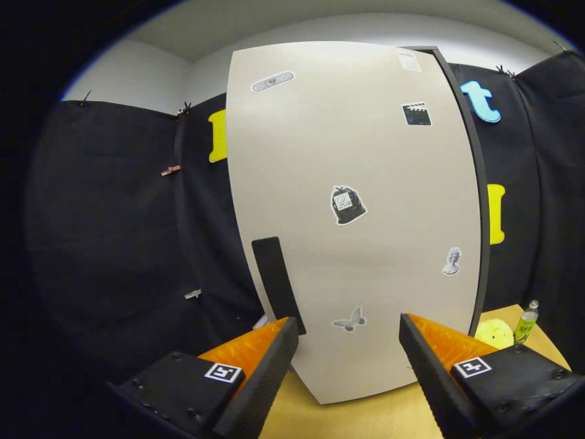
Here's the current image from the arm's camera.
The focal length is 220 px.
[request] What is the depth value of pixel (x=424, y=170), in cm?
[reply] about 24.2 cm
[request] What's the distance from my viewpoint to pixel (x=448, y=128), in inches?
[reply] about 8.9 in
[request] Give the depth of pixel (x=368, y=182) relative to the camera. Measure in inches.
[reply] about 10.1 in
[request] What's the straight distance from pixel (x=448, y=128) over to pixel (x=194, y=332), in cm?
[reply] about 128.6 cm
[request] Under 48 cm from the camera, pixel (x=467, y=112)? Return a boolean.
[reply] true
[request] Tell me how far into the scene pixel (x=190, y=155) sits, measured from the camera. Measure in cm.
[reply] about 100.9 cm
